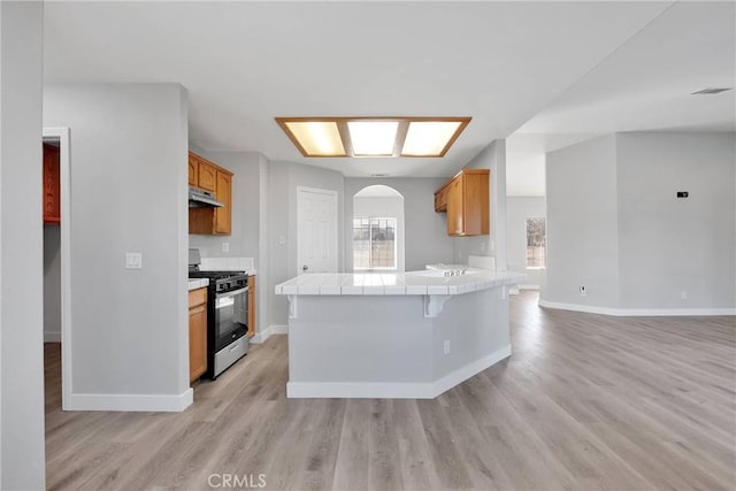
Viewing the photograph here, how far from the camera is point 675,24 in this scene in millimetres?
2580

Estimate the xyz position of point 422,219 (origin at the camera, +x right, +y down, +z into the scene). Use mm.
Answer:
(971, -470, 6609)

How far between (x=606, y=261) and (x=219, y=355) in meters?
5.69

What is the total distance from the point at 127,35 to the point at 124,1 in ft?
1.07

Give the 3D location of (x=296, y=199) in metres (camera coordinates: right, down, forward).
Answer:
(-1.00, -0.64, 5.17)

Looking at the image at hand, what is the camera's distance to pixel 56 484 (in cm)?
183

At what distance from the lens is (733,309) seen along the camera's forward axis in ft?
18.3

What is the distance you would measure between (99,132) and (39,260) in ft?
4.82

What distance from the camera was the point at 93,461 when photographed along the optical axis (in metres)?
2.03

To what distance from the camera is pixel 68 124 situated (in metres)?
2.66

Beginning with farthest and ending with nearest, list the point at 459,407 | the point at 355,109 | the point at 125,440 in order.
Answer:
the point at 355,109
the point at 459,407
the point at 125,440

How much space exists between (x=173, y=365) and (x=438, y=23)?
2.80 meters

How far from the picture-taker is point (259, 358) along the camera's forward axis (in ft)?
12.8

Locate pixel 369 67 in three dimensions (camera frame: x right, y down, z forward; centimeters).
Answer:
(1, -118, 246)

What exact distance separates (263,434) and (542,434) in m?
1.71

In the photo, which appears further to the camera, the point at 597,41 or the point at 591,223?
the point at 591,223

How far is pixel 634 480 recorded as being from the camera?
1.83m

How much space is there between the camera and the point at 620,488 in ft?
5.80

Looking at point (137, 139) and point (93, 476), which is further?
point (137, 139)

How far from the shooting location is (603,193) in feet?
19.2

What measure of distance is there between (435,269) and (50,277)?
4.80 m

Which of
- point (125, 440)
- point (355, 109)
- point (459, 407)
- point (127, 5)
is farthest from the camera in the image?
point (355, 109)
